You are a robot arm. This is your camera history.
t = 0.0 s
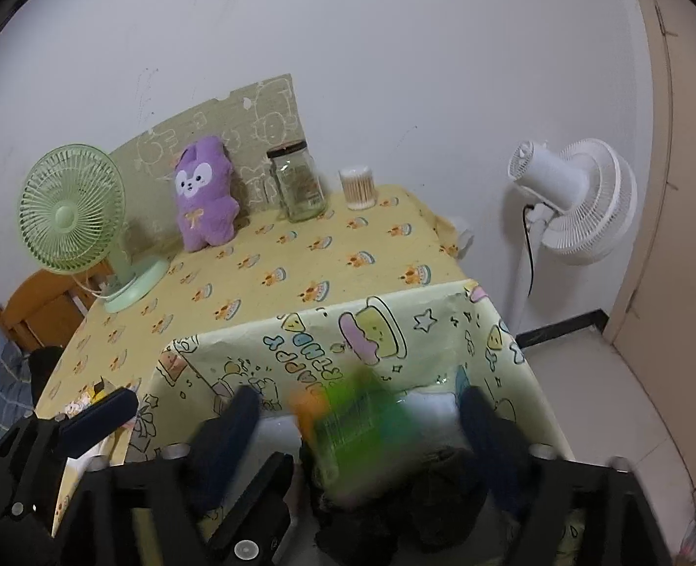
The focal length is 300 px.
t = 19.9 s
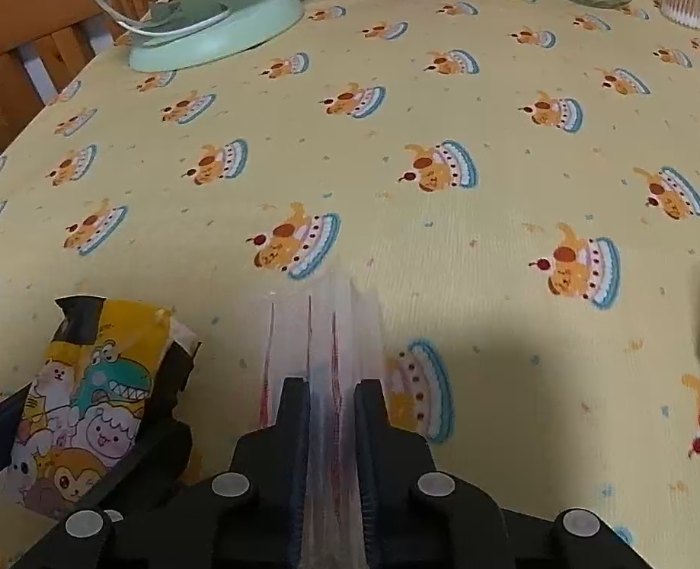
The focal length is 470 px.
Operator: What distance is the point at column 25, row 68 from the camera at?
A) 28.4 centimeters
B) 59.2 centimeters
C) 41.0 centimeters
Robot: B) 59.2 centimeters
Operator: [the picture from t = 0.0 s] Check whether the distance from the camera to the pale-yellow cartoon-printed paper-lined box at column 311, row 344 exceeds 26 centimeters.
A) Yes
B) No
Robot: B) No
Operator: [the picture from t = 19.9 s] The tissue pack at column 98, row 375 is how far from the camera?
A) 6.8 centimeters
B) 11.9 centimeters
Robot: B) 11.9 centimeters
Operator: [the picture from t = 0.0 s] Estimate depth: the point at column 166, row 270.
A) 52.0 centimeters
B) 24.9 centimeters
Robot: A) 52.0 centimeters
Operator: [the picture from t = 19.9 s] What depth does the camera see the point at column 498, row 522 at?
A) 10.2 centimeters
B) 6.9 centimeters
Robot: B) 6.9 centimeters
